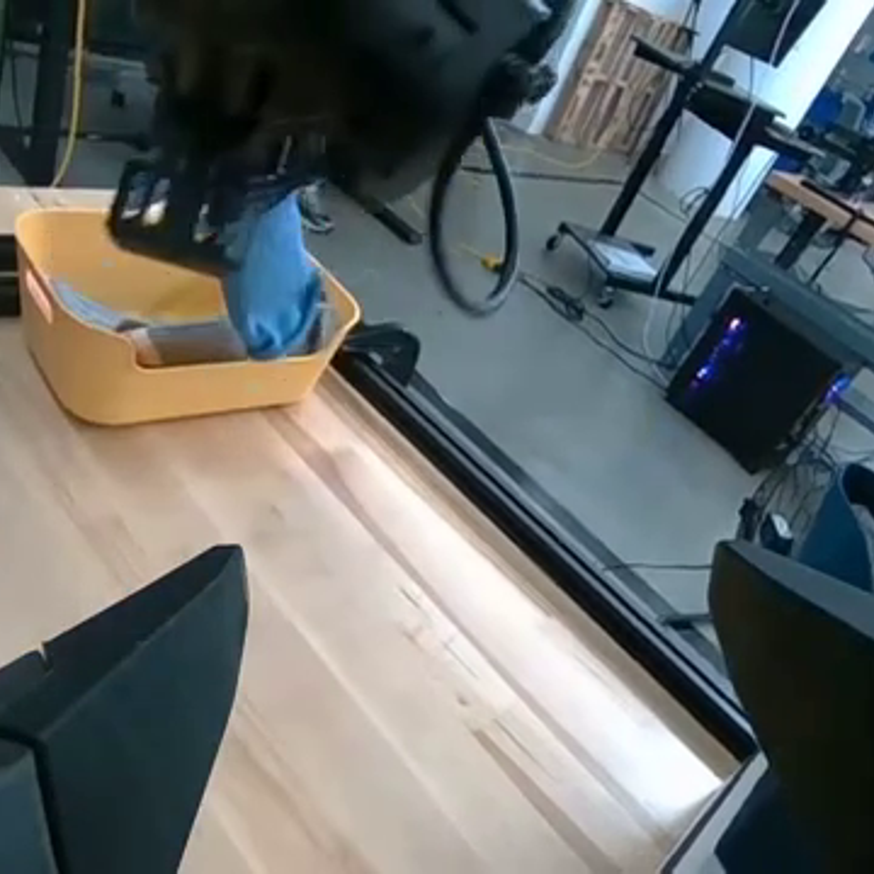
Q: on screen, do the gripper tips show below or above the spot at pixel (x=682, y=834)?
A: above
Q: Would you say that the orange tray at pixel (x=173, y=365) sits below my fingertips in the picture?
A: no
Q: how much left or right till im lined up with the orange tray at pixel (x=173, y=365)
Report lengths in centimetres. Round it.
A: left 17
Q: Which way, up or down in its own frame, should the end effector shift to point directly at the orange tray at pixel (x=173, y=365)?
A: down
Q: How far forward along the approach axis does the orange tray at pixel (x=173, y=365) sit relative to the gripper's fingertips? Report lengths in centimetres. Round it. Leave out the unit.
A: 39
